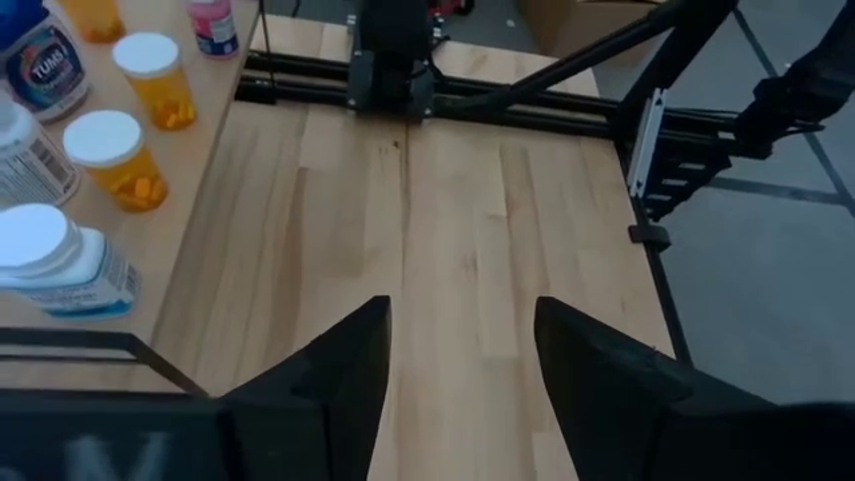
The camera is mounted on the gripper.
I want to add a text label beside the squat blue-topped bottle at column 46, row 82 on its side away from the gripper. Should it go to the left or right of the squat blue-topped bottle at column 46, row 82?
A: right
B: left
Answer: B
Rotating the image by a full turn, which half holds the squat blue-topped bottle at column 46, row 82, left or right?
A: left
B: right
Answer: A
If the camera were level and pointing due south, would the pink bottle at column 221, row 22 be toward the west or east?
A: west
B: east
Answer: B
